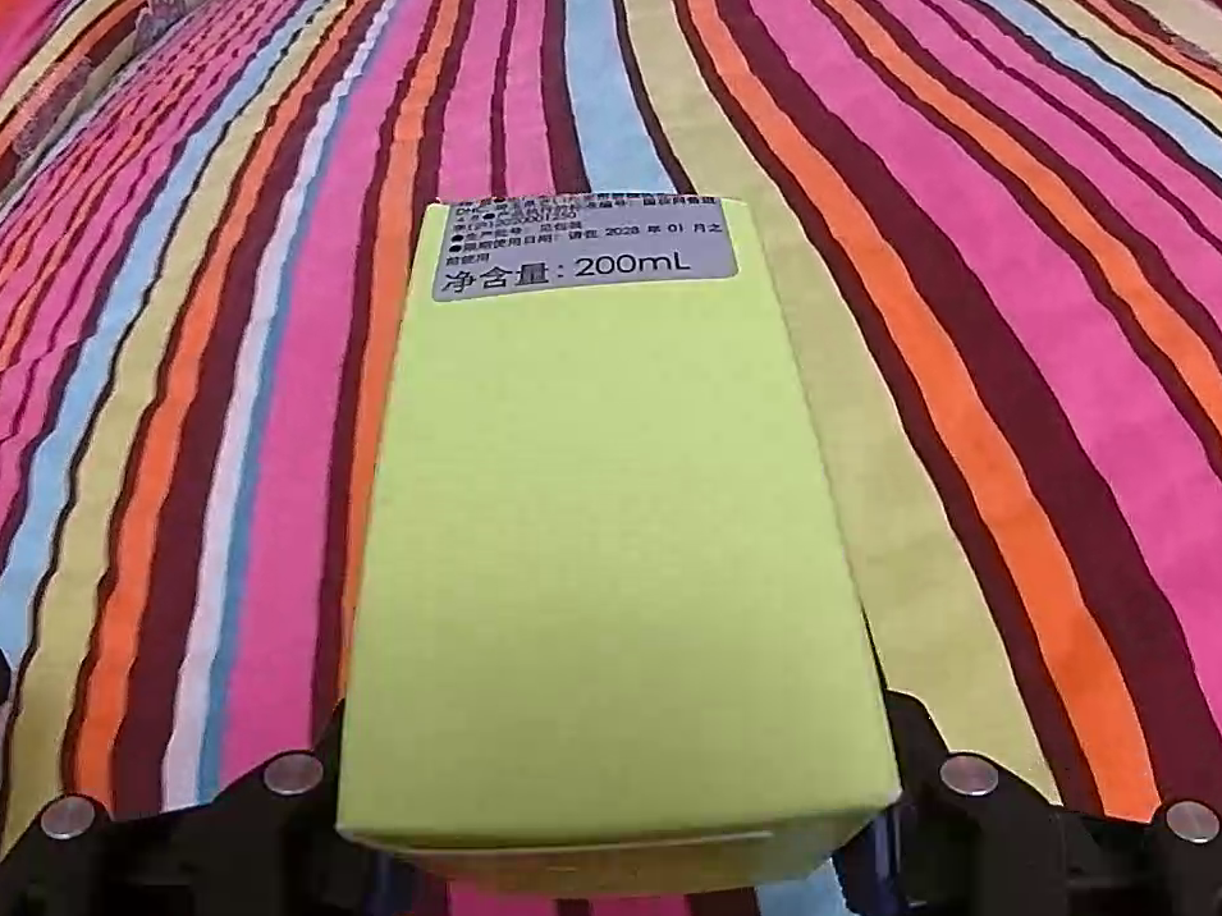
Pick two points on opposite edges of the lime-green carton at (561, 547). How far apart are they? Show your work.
Real span ~ 4.9 cm
Edge pixels: (364, 552), (845, 541)
Span in pixels = sqrt((845 - 364)**2 + (552 - 541)**2) = 481 px
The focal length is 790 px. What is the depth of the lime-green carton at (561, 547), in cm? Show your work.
Depth = focal length * real span / span in pixels = 790 * 4.9 / 481 = 8.0 cm
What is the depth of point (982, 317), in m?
0.228
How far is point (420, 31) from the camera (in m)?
0.501
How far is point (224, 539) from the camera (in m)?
0.228
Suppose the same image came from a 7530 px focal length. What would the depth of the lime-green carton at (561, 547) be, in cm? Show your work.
Depth = focal length * real span / span in pixels = 7530 * 4.9 / 481 = 76.7 cm
